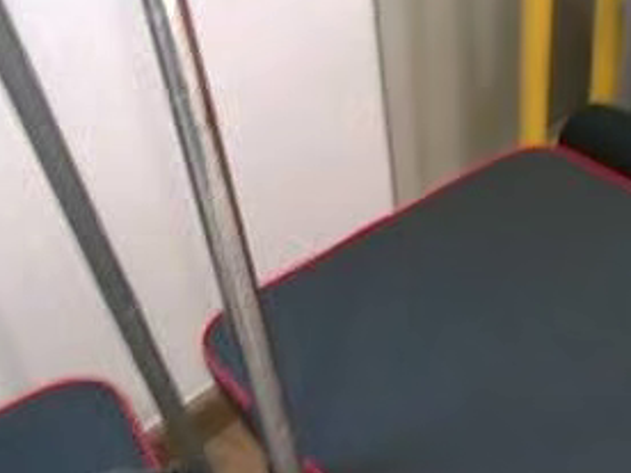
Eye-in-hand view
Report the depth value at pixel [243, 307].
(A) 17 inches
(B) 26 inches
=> A
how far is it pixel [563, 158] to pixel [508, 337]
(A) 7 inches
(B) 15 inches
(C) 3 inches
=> A
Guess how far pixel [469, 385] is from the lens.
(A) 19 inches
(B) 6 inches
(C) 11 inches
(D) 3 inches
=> A
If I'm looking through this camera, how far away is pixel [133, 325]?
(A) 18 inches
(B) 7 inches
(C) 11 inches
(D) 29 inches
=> D
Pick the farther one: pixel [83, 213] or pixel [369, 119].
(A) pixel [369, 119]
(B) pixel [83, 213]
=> A
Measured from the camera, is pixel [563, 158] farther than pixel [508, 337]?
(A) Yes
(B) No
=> A
